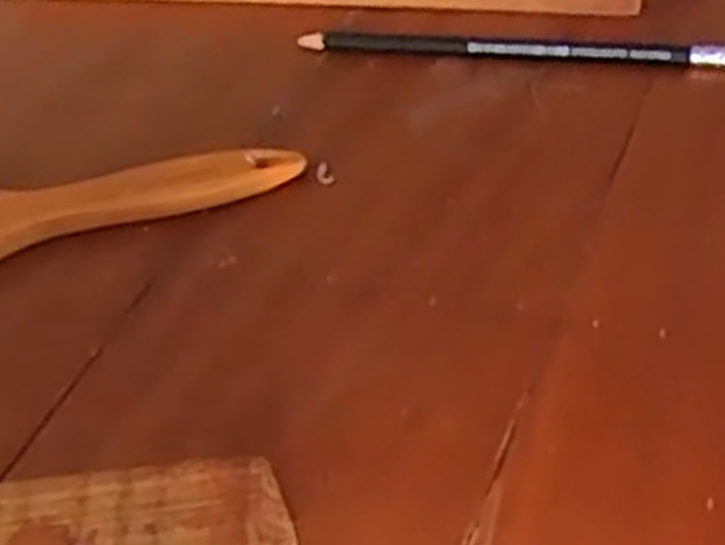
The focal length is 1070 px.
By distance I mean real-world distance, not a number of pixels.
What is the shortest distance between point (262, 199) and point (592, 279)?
0.406 ft

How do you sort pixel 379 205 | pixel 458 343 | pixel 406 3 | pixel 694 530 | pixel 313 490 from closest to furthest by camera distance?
pixel 694 530 < pixel 313 490 < pixel 458 343 < pixel 379 205 < pixel 406 3

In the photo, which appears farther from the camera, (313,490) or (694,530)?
(313,490)

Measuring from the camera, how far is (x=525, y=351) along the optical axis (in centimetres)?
31.6

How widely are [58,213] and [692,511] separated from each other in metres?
0.236

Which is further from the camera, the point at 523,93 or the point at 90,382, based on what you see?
the point at 523,93

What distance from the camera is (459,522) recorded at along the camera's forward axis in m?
0.278

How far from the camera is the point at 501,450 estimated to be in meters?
0.293

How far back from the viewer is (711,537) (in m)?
0.263

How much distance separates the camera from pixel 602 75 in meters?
0.409

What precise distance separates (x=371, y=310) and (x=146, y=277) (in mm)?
81

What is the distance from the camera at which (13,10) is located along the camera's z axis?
517mm

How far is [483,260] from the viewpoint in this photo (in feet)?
1.140

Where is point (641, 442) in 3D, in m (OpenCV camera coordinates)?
(0.076, 0.047, 0.286)

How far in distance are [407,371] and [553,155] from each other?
0.365 feet

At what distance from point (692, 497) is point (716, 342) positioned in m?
0.056

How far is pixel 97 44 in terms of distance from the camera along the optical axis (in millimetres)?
495

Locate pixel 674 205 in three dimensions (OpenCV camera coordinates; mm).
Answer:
(105, -22, 353)

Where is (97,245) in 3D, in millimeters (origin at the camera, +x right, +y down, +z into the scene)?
(-92, -9, 382)

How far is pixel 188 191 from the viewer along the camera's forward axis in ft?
1.253

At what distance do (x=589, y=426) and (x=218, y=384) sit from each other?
0.112m

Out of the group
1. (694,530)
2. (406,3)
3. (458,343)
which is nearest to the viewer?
(694,530)
